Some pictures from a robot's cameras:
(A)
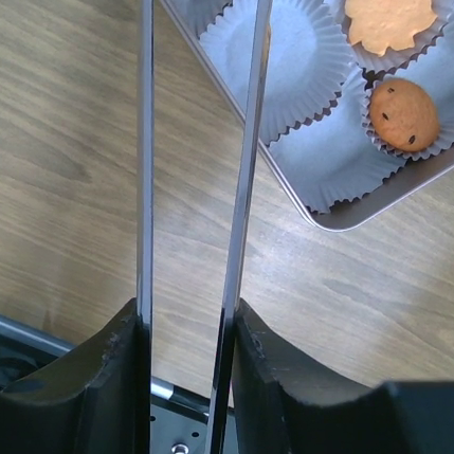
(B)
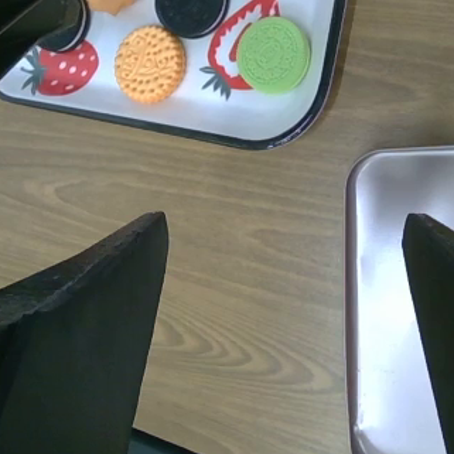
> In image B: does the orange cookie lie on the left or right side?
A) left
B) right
A)
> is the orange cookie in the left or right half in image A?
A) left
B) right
B)
